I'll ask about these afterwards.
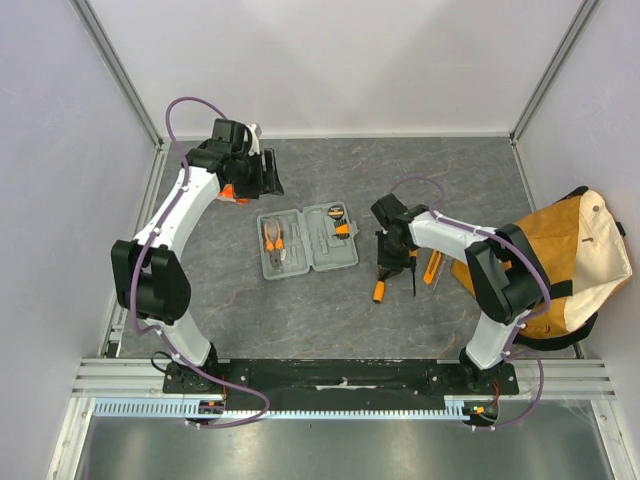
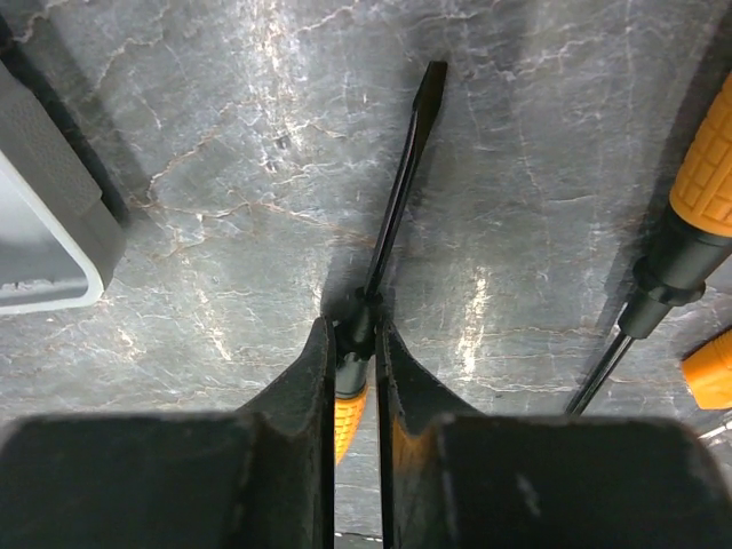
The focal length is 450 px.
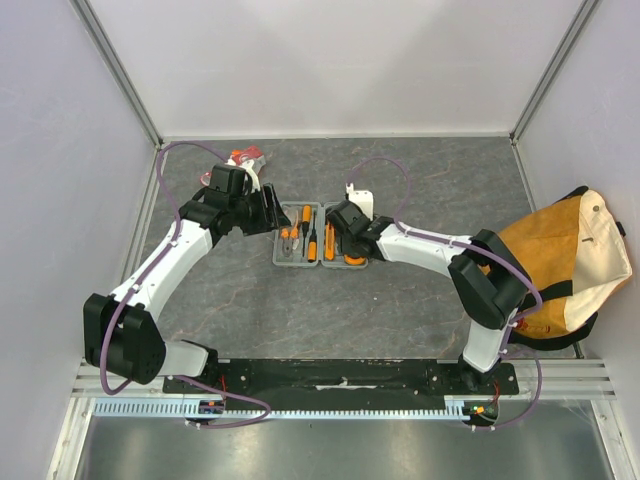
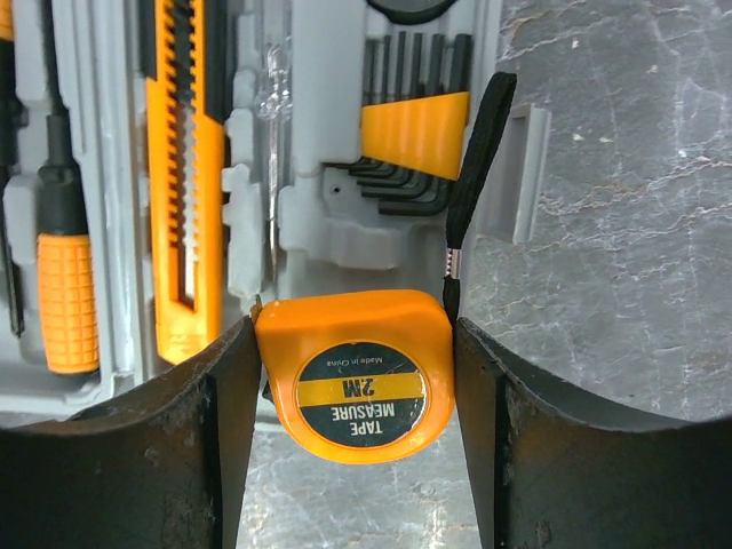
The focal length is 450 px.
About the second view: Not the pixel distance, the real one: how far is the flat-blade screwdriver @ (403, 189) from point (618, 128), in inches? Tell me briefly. Just about 1.9 inches.
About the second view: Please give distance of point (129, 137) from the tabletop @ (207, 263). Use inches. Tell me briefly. I'd say 1.7 inches.
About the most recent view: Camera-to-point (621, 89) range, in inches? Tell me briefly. Looks like 6.5 inches.
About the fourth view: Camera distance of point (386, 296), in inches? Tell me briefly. Close to 5.4 inches.
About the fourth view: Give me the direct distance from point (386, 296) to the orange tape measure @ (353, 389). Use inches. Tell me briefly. The distance is about 1.2 inches.
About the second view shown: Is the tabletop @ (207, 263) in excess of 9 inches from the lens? no
